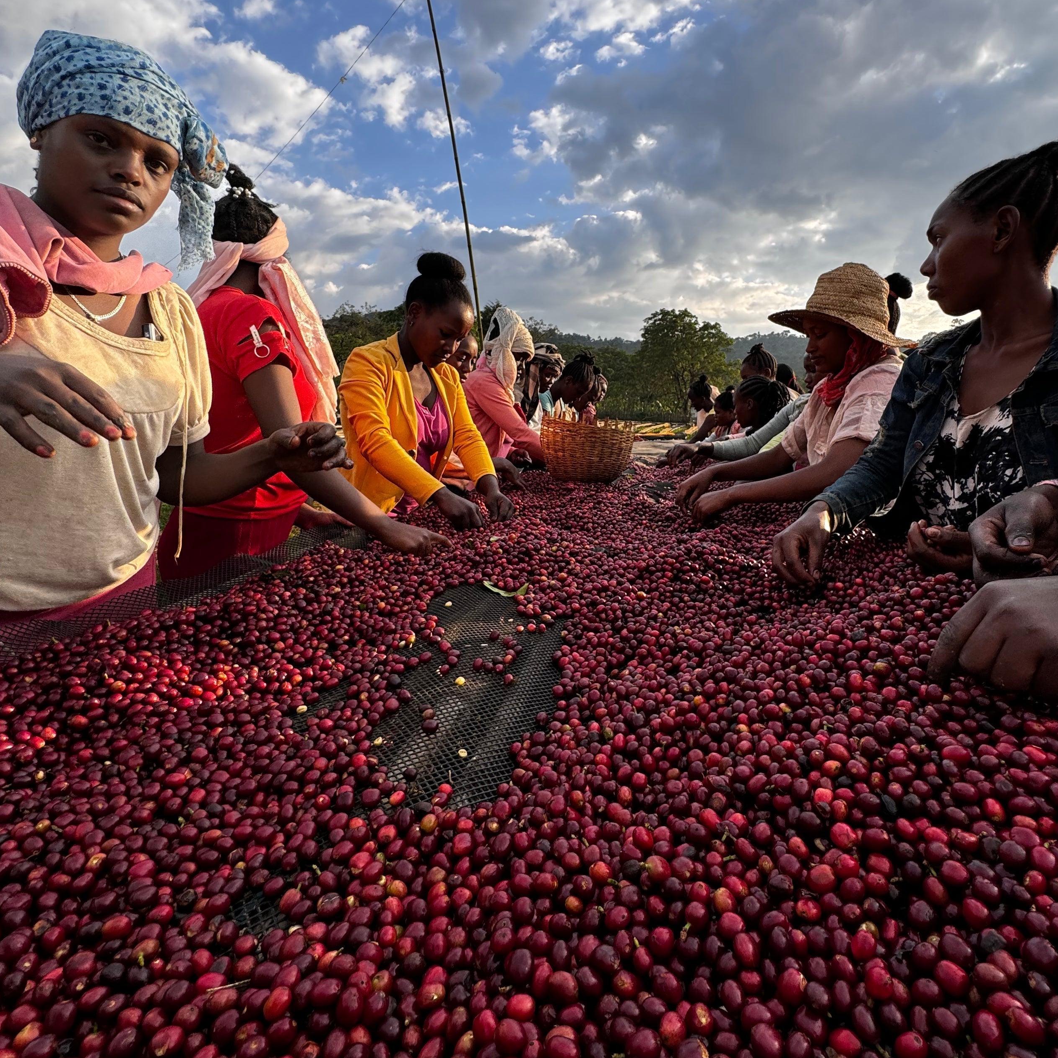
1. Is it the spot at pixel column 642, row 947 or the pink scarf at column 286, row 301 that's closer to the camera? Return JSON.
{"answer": "spot at pixel column 642, row 947"}
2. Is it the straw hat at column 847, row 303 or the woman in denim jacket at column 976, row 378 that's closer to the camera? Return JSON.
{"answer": "woman in denim jacket"}
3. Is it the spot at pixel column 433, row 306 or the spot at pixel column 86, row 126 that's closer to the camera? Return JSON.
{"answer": "spot at pixel column 86, row 126"}
